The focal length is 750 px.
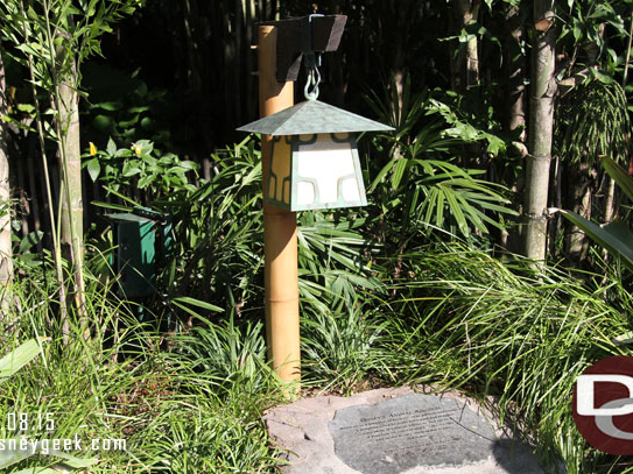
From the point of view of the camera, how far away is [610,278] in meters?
3.64

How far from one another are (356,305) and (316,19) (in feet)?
5.22

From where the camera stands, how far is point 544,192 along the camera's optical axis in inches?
163

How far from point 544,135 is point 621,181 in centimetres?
68

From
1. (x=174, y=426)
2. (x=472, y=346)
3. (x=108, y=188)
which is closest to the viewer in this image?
(x=174, y=426)

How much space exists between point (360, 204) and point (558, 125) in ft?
6.29

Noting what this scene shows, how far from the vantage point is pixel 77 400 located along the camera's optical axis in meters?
3.03

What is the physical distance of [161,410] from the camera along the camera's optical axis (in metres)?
3.20

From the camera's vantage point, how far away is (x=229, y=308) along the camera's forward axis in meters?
3.93

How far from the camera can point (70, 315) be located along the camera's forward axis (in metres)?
3.51

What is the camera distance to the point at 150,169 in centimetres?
459

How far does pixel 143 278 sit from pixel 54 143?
1553mm

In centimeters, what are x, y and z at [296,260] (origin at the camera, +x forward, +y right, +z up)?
(347, -9, -11)

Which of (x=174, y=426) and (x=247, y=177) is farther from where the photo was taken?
(x=247, y=177)

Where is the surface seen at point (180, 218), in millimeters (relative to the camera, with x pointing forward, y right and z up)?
(4165, -752, 103)

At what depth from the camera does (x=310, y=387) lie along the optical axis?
369 cm

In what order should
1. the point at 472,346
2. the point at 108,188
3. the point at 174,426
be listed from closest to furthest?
1. the point at 174,426
2. the point at 472,346
3. the point at 108,188

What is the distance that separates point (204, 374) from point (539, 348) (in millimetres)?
1524

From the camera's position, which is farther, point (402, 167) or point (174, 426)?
point (402, 167)

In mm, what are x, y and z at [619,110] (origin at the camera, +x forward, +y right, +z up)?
(4219, 1704, 715)

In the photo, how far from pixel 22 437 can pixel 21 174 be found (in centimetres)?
241

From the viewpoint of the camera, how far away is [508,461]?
313 cm

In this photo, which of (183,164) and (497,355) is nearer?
(497,355)
